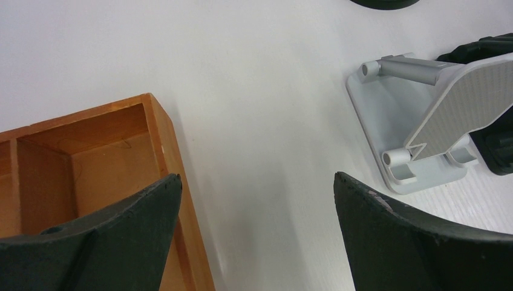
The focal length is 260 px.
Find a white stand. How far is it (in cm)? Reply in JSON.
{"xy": [455, 93], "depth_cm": 13.2}
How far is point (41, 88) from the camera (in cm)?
23.1
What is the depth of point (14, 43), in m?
0.25
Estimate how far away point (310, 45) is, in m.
0.25
